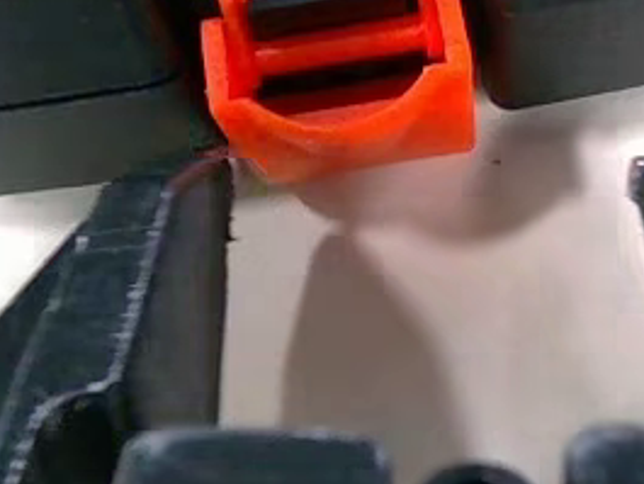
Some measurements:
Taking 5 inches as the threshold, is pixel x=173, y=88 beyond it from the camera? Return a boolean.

false

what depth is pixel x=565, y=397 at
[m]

0.115 meters

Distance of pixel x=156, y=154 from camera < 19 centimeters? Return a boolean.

true

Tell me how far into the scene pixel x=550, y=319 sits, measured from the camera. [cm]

11.9 centimeters

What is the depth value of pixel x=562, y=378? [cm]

11.6 centimeters

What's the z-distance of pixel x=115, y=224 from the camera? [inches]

3.3 inches

